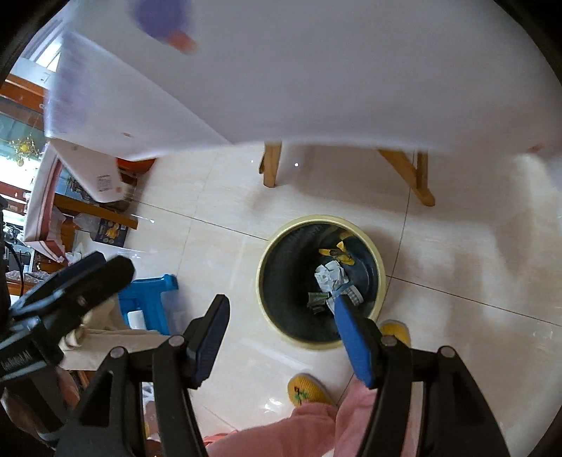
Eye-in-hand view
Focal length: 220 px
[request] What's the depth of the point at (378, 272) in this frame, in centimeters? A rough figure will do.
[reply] It's about 32 cm away.
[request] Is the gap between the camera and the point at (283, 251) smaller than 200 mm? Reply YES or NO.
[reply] NO.
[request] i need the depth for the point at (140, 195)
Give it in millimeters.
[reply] Estimated at 1146 mm.
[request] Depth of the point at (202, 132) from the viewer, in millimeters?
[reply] Close to 142 mm.
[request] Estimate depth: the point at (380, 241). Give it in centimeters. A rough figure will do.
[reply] Estimated at 55 cm.
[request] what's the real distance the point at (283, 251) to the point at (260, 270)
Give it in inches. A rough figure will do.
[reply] Around 3 in, point to point.
